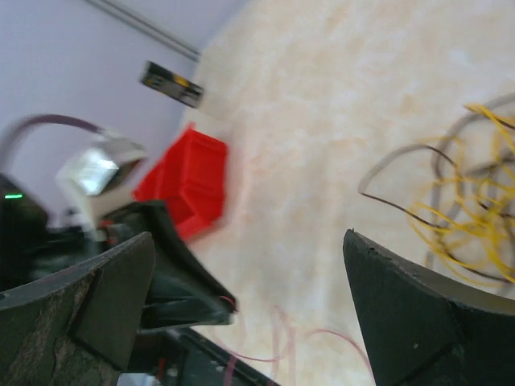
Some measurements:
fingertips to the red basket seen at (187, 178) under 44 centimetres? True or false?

true

